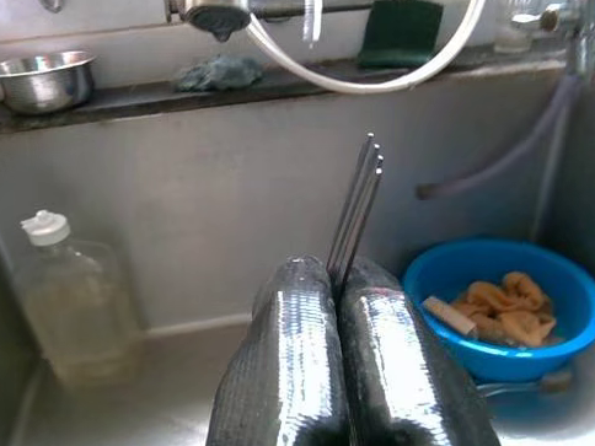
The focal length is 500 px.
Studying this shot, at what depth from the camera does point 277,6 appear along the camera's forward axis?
0.38m

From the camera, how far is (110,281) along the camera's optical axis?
0.39 metres

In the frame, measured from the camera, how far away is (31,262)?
0.38 m

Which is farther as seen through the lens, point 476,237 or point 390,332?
point 476,237

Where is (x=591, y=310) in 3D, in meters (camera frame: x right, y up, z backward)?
(0.249, -0.074, -0.412)

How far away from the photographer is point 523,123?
456 millimetres

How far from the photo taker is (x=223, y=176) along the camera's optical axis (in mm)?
418

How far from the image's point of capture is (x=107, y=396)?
0.42 m

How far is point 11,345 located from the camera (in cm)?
39.3

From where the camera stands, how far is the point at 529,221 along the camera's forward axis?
0.51 m

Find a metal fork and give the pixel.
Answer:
(357, 199)

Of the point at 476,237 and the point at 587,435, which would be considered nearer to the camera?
the point at 587,435

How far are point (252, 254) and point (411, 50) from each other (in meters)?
0.23

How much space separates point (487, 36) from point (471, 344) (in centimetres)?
28.3

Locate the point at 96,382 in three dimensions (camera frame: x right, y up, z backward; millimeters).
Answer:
(-181, -144, -430)

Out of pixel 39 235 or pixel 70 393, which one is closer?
pixel 39 235

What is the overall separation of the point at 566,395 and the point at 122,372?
15.13 inches

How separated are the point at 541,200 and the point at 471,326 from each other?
180 millimetres
